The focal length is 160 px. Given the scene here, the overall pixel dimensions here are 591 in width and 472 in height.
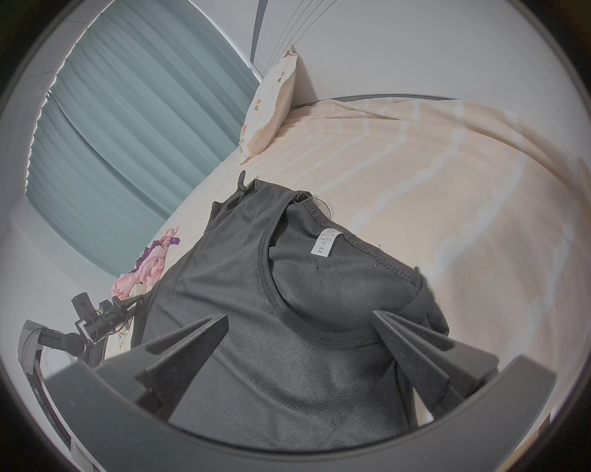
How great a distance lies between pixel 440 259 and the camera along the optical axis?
85 millimetres

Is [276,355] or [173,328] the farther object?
[173,328]

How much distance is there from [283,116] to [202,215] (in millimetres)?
457

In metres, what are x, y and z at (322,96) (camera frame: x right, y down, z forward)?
(0.095, -0.476, 0.434)

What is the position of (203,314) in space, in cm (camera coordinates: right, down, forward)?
(-12.4, 10.7, 18.5)

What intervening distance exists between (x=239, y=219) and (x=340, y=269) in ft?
0.618

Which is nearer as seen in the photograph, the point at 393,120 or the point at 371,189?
the point at 371,189

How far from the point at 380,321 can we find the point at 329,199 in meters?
0.144

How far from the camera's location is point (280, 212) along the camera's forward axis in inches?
7.56

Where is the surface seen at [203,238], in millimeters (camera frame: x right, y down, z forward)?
(-195, 5, 310)

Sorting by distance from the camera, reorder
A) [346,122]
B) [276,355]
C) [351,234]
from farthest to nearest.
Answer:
[346,122]
[351,234]
[276,355]

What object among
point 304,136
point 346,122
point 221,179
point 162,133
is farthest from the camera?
point 162,133

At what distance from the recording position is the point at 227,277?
197 mm

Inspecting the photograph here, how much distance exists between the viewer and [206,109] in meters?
1.031

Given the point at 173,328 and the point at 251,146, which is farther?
the point at 251,146

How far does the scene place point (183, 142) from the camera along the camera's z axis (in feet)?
3.698

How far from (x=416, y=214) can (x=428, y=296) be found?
0.234 ft

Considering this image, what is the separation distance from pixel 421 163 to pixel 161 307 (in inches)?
20.15

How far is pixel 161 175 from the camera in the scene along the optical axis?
1.212 meters

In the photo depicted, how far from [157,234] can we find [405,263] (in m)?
1.626

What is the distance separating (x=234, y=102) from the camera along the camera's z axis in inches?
42.58

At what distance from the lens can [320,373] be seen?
0.273 ft

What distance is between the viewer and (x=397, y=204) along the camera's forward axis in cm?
13.1
